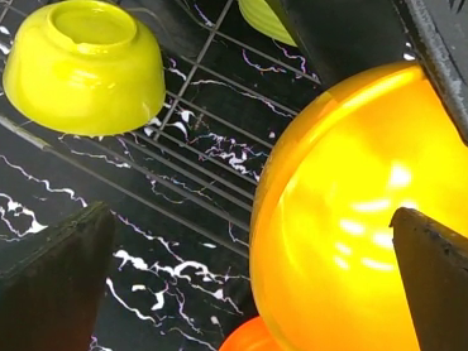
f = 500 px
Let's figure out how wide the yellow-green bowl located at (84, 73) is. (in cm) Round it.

10

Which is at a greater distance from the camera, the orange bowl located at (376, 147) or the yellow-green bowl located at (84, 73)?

yellow-green bowl

